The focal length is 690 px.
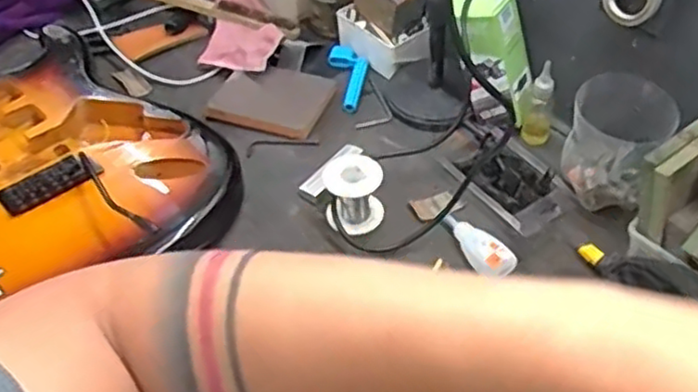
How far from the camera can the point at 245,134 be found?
76.5cm

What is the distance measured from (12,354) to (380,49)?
1.897 ft

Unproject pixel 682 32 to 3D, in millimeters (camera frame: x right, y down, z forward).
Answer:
(293, -143, 572)

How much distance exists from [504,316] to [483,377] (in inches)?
1.08

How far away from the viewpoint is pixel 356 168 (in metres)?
0.640

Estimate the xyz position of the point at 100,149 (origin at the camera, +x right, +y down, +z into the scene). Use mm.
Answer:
(-241, -47, 702)

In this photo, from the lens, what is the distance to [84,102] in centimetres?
74.3

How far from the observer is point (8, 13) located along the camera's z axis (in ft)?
3.027

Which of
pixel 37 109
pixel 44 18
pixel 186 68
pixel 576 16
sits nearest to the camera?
pixel 576 16

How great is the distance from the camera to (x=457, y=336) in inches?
11.68

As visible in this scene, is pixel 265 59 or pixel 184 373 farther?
pixel 265 59

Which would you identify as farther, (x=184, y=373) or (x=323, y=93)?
(x=323, y=93)

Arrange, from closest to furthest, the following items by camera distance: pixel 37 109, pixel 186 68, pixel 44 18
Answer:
1. pixel 37 109
2. pixel 186 68
3. pixel 44 18

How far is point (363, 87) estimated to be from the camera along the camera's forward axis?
809mm

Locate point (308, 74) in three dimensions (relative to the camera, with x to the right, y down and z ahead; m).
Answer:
(-0.046, -0.145, 0.820)

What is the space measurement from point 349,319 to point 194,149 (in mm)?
425

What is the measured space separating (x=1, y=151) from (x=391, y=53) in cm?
42.0

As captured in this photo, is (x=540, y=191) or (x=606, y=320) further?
(x=540, y=191)

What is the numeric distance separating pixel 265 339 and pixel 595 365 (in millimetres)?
145

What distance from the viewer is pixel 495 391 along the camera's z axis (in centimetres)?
29.5

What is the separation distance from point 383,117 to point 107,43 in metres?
0.370

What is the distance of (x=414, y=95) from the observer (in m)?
0.787

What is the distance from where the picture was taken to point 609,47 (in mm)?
641
